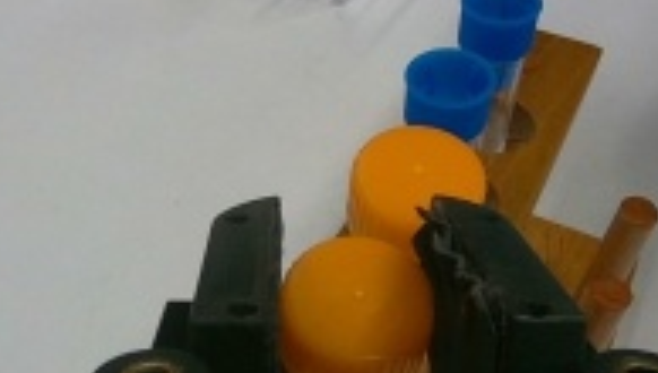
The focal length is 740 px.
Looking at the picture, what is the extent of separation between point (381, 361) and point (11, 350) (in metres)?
0.186

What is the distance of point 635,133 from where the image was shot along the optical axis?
1.034 ft

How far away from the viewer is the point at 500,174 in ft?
0.564

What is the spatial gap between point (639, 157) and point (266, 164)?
150 mm

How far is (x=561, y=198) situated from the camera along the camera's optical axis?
0.288 metres

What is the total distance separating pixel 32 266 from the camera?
258 millimetres

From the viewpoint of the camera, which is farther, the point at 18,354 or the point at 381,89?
the point at 381,89

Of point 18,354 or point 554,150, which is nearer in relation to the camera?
point 554,150

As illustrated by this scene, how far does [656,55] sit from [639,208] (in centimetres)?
19.7

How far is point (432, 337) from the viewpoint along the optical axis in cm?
9.1

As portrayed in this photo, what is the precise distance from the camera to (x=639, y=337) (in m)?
0.243

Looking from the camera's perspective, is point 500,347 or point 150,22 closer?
point 500,347

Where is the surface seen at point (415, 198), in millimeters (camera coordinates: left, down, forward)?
(-11, 2, 97)

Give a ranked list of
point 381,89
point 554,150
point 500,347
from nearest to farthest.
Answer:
point 500,347 < point 554,150 < point 381,89

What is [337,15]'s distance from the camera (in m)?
0.374

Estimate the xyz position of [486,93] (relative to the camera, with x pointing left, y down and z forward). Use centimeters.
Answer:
(-2.8, -1.6, 13.5)

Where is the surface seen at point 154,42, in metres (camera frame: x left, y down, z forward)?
(0.085, -0.069, 0.357)

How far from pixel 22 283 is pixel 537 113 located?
0.590ft

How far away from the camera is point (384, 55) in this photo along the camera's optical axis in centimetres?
35.1

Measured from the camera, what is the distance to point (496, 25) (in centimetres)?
15.2

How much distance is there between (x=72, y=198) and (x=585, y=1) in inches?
10.61

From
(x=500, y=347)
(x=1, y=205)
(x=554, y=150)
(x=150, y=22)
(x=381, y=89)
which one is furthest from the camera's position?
(x=150, y=22)
